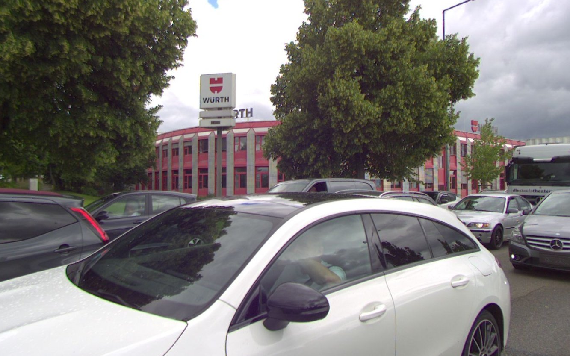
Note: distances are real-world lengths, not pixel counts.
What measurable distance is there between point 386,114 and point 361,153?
3.27 m

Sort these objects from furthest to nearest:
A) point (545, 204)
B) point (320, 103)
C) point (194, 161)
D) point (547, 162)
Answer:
1. point (194, 161)
2. point (547, 162)
3. point (320, 103)
4. point (545, 204)

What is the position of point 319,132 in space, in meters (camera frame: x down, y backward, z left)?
(-1.83, -18.04, -1.42)

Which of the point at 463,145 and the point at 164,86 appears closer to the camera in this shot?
the point at 164,86

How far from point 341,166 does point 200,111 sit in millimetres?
11177

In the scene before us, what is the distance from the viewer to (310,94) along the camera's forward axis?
1961cm

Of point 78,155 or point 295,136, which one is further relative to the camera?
point 295,136

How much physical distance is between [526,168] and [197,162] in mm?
30017

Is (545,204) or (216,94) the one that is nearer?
(545,204)

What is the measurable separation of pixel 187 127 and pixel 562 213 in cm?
3884

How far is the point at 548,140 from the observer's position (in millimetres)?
18618

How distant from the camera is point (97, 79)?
10.4 meters

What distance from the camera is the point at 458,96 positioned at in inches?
771

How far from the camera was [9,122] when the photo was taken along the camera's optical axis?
984 centimetres

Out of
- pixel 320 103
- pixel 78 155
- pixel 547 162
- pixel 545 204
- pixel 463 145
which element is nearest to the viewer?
pixel 545 204

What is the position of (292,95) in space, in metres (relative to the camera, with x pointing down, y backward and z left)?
(-3.60, -19.53, -0.33)

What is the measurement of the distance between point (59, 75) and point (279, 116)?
1209 centimetres

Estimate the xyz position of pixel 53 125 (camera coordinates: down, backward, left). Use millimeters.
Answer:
(-1264, -10183, 5787)

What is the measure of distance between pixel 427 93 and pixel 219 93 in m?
13.5

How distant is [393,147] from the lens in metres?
18.9

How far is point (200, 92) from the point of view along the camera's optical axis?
86.5 feet

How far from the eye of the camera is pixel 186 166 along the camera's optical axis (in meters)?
42.7

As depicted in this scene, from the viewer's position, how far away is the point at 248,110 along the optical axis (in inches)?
1604
